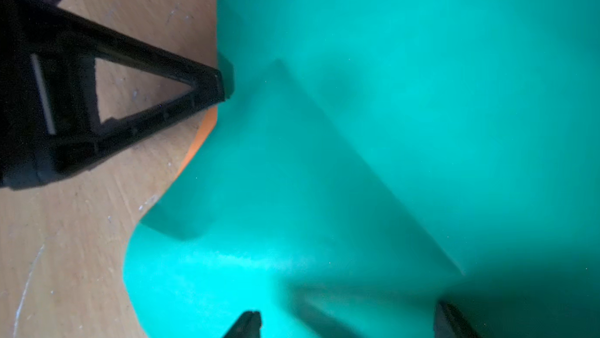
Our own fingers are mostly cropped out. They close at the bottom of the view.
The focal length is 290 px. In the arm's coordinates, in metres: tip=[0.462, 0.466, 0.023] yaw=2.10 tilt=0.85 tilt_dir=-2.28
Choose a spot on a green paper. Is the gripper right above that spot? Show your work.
Green paper: pixel (458, 141)
Spot straight below the gripper: (350, 320)
Gap right in the image: about 0.042 m
Gap up in the image: about 0.056 m
Image right, in the arm's axes = (cos(yaw), sin(yaw)) = (cos(2.10), sin(2.10)) = (-0.505, 0.863)
Image up, in the arm's axes = (-sin(yaw), cos(yaw)) = (-0.863, -0.505)
Move = gap right * image right + gap up * image up = 0.042 * (-0.505, 0.863) + 0.056 * (-0.863, -0.505) = (-0.070, 0.008) m
Goal = tip + move = (0.462, 0.466) + (-0.070, 0.008) = (0.392, 0.474) m
Length of the move = sqrt((-0.070)^2 + 0.008^2) = 0.070 m
Lined up (within 0.02 m)? 0.070 >= 0.02, so no
